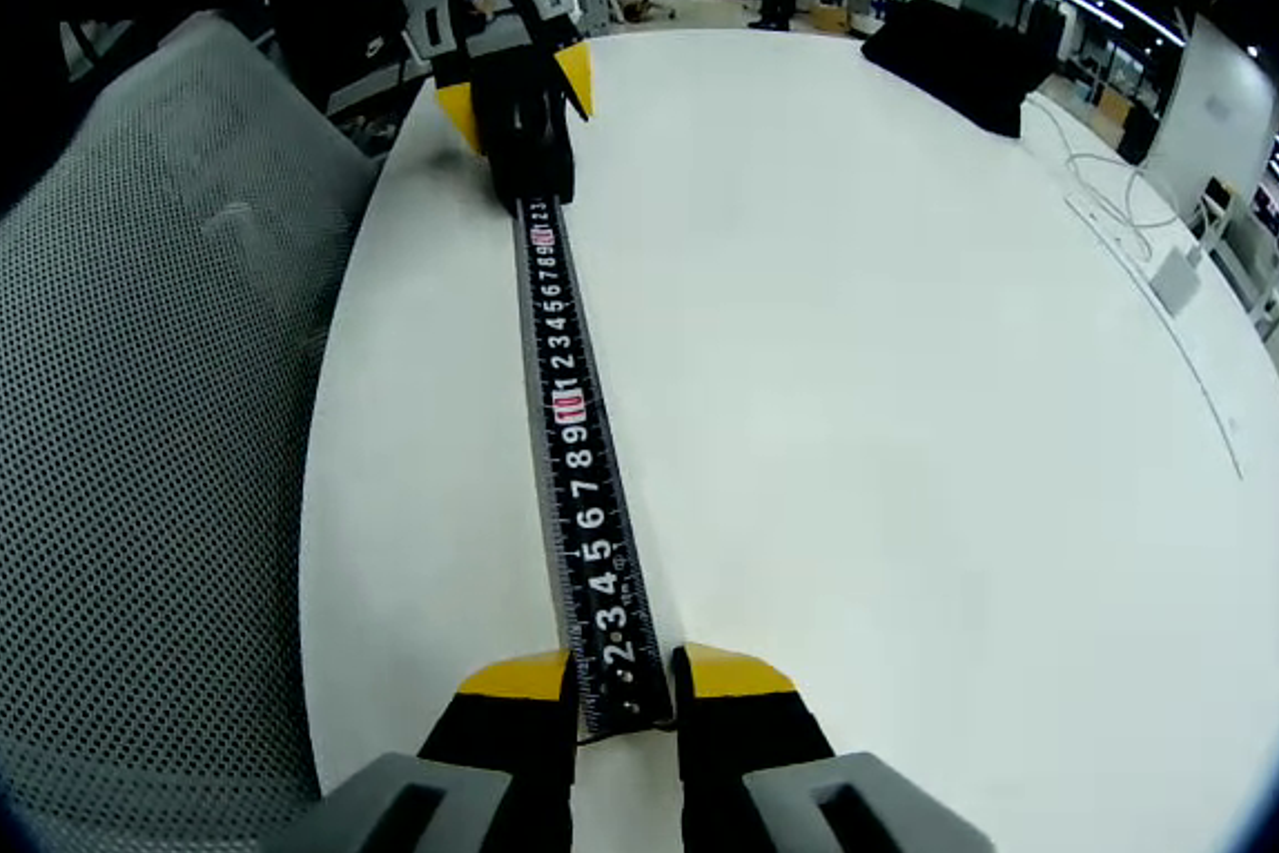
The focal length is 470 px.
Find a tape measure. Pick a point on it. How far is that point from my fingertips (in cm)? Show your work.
Where the fingertips would meet: pixel (627, 646), depth ≈ 12.5 cm
Tape measure: pixel (591, 555), depth ≈ 13.1 cm
Forward = object depth − fingertip depth = 13.1 − 12.5 = 0.6 cm
Right of the fingertips ≈ -1.0 cm
Down from the fingertips ≈ -2.6 cm
Total distance = √(forward² + right² + down²) = √(0.6² + (-1.0)² + (-2.6)²) = 2.8 cm
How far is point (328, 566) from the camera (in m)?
0.147
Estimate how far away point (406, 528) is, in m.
0.153
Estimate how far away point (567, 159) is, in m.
0.214
